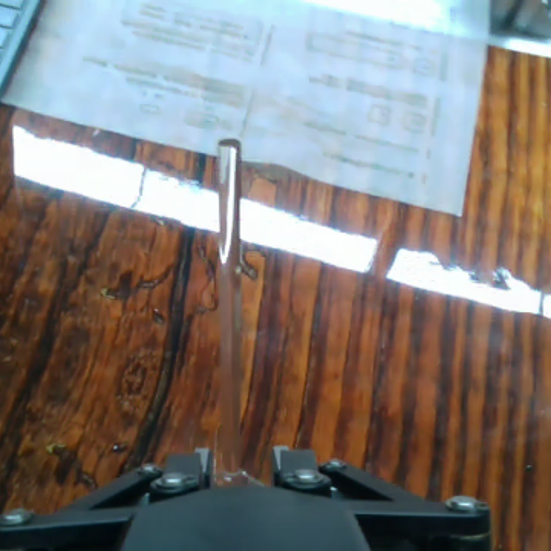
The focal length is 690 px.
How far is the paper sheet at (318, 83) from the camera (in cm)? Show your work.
True size ≈ 34.1 cm
Opposite edges: (31, 39), (476, 108)
Size in the image = √((476 - 31)² + (108 - 39)²) = 450 px
Depth = focal length · true size / size in the image = 690 · 34.1 / 450 = 52.3 cm
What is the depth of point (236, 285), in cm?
45.6
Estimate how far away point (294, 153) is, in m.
0.502
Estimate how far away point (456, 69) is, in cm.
53.9
